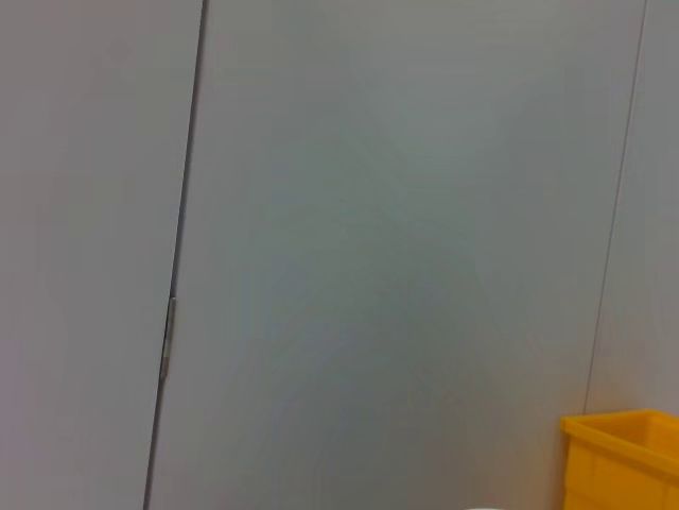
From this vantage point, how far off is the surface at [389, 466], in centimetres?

45.9 cm.

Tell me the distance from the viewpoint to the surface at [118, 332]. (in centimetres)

34.7 cm.

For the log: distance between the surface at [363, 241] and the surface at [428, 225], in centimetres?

5.6 cm.

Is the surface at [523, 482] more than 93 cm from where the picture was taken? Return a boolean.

False

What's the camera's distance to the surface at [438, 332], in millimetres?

471 mm.

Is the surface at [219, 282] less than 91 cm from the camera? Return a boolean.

True

